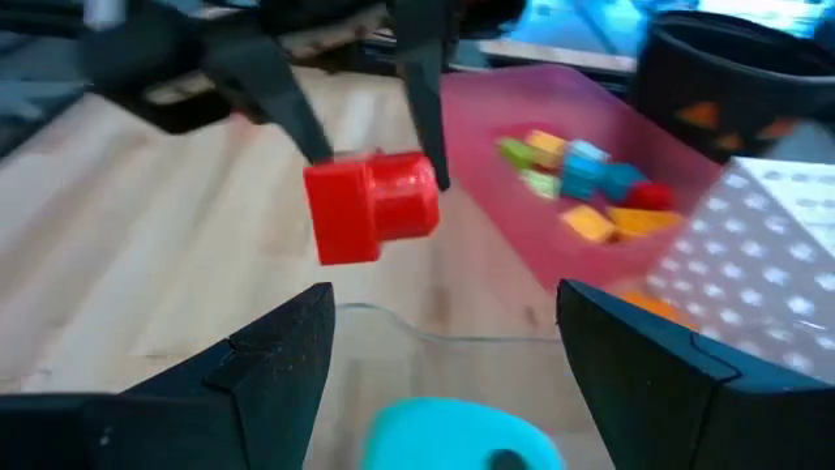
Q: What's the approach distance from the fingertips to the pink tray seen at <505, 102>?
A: 40.9 cm
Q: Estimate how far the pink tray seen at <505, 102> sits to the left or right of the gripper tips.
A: right: 9.0 cm
